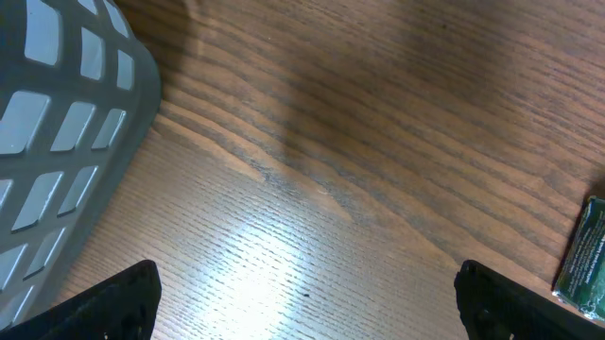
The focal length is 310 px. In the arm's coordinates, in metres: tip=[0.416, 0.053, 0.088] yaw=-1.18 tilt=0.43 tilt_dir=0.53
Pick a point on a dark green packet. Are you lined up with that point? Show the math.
Dark green packet: at (579, 291)
Where the gripper would land: (313, 219)
Offset right in the picture: about 0.151 m
Offset up in the picture: about -0.034 m
Picture right, in the arm's axes = (cos(yaw), sin(yaw)) = (cos(-1.18), sin(-1.18)) = (0.381, -0.925)
Picture up, in the arm's axes = (-sin(yaw), cos(yaw)) = (0.925, 0.381)
Move = offset right * picture right + offset up * picture up = 0.151 * (0.381, -0.925) + (-0.034) * (0.925, 0.381) = (0.026, -0.153) m
Target = tip + move = (0.416, 0.053) + (0.026, -0.153) = (0.442, -0.100) m
Length of the move = sqrt(0.026^2 + (-0.153)^2) = 0.155 m
Lined up (within 0.02 m)? 0.155 >= 0.02, so no
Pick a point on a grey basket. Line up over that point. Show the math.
Grey basket: at (80, 76)
Where the gripper would land: (313, 219)
Offset right in the picture: about -0.089 m
Offset up in the picture: about 0.069 m
Picture right, in the arm's axes = (cos(yaw), sin(yaw)) = (cos(-1.18), sin(-1.18)) = (0.381, -0.925)
Picture up, in the arm's axes = (-sin(yaw), cos(yaw)) = (0.925, 0.381)
Move = offset right * picture right + offset up * picture up = -0.089 * (0.381, -0.925) + 0.069 * (0.925, 0.381) = (0.030, 0.109) m
Target = tip + move = (0.416, 0.053) + (0.030, 0.109) = (0.446, 0.162) m
Length of the move = sqrt(0.030^2 + 0.109^2) = 0.113 m
Lined up before the move (within 0.02 m)? 0.113 >= 0.02, so no
